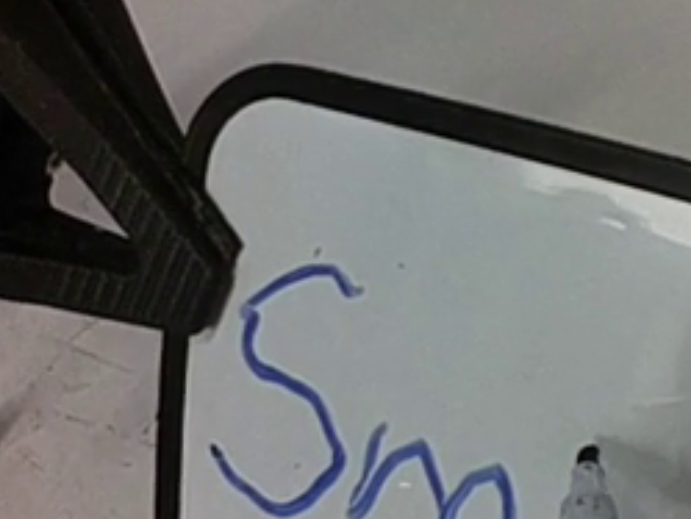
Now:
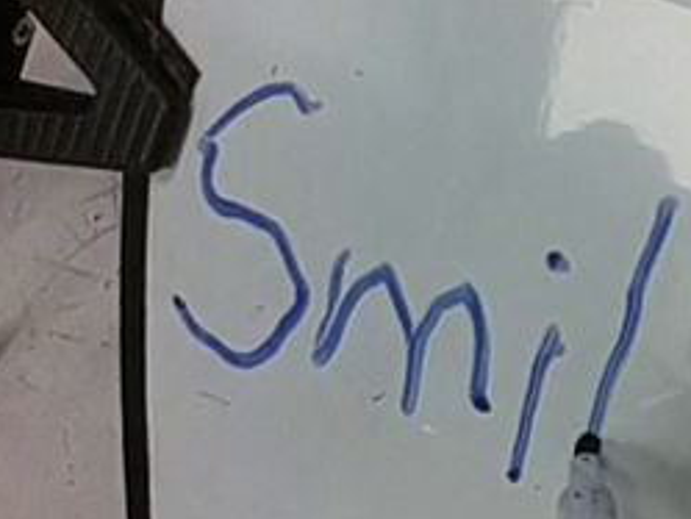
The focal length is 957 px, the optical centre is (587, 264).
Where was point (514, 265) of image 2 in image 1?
[543, 452]
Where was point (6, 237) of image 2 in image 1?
[12, 311]
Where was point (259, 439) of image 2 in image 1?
out of view
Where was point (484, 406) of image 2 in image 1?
out of view
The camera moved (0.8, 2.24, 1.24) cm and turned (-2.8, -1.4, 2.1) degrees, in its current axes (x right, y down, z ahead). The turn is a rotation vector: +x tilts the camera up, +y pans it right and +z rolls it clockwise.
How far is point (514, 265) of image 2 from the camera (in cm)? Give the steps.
Same point in image 1: (543, 452)
Lens distortion: small
With the camera's turn undone = (543, 452) rotated by (2.8, 1.4, -2.1) degrees = (573, 405)
Disparity in y = 405 - 265 = 140 px
Pixels from centre = 405 - 264 = 141 px
Depth = (focal length * move down - pixels from centre * move ahead) / disparity = (957 * 2.24 - 141 * 1.24) / 140 = (2143.68 - 174.84) / 140 = 1968.84 / 140 = 14.1 cm
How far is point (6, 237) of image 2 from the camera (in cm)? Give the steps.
Same point in image 1: (12, 311)
Lens distortion: too large to triangulate
Depth: about 34.5 cm
